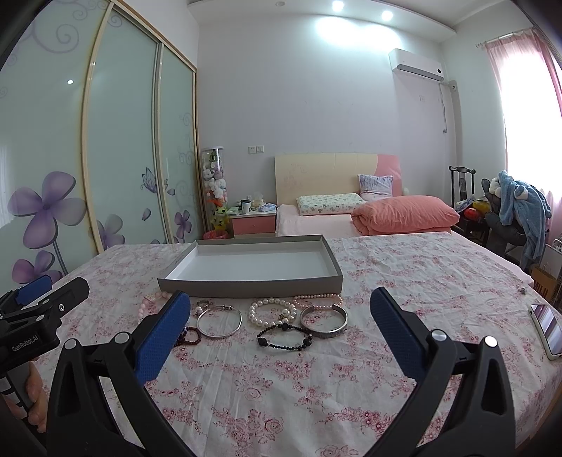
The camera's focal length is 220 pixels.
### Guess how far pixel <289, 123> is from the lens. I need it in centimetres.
It's roughly 220.0 cm from the lens.

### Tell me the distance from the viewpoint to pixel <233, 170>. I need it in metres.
Estimated at 2.355 m.

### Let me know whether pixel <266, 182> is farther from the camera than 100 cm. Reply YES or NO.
YES

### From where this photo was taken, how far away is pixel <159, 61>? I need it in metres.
1.204 m, roughly.

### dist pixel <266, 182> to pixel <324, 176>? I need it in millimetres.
approx 637 mm

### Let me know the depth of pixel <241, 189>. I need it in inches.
94.9 in, roughly.

